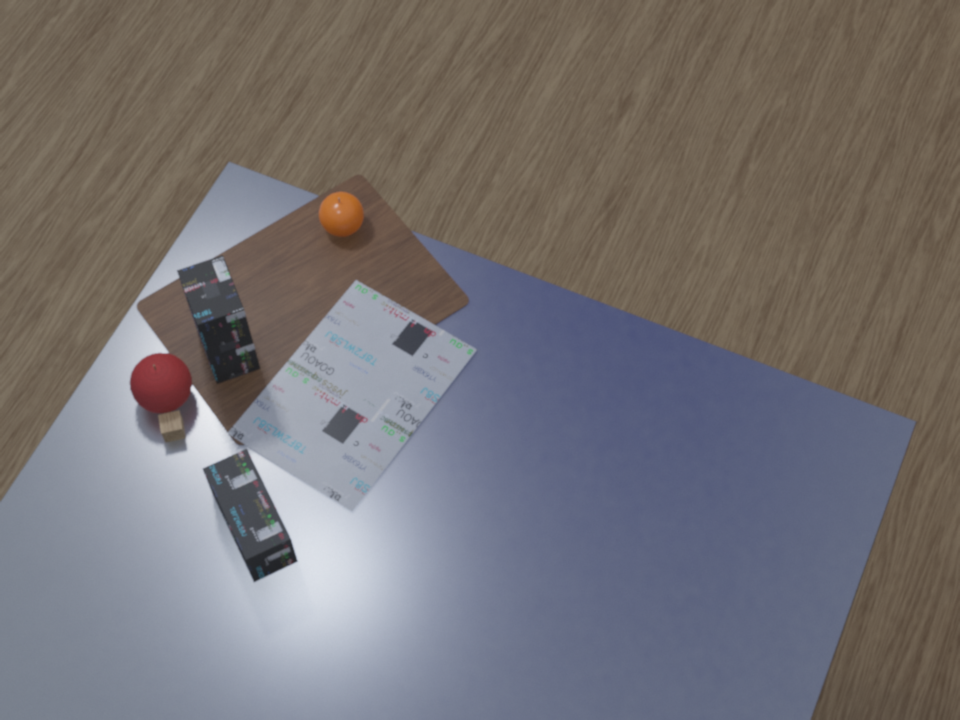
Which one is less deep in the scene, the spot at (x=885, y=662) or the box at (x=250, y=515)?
The box at (x=250, y=515).
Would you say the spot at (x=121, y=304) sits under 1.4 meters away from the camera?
Nope.
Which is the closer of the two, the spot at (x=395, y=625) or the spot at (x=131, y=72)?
The spot at (x=395, y=625).
